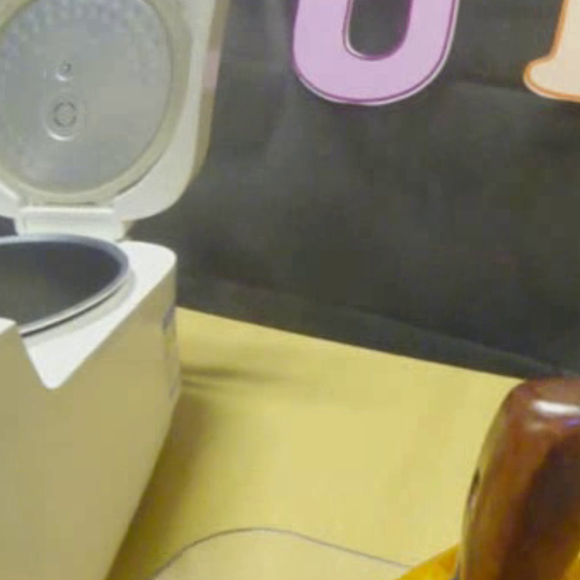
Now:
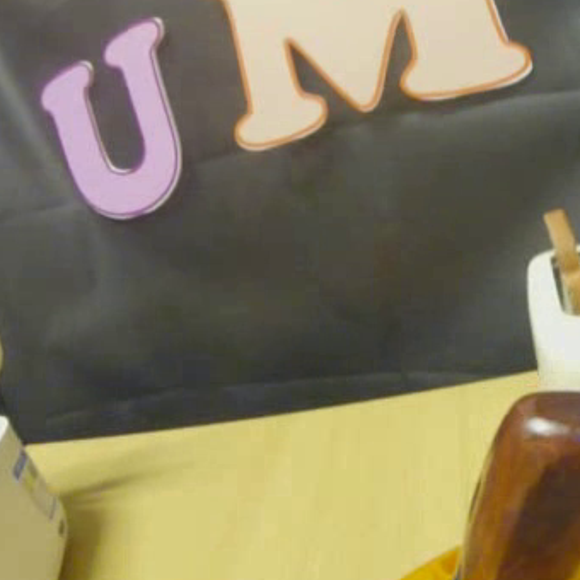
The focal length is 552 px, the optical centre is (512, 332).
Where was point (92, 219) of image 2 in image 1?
[294, 88]
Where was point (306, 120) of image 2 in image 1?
out of view
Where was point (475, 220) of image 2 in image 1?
out of view
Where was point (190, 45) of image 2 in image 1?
out of view
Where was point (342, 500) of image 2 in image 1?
hidden
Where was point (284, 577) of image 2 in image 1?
hidden
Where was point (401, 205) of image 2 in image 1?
out of view
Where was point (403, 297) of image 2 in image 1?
out of view
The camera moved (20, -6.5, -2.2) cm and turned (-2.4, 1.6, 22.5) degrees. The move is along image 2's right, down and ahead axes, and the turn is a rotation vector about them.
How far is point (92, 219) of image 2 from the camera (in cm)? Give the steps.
Match in image 1: (294, 88)
Lens distortion: too large to triangulate
Depth by eye ≈ 61.7 cm
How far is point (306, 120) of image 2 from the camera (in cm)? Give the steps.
Match in image 1: out of view, so can't triangulate
Depth by eye ≈ 58.6 cm
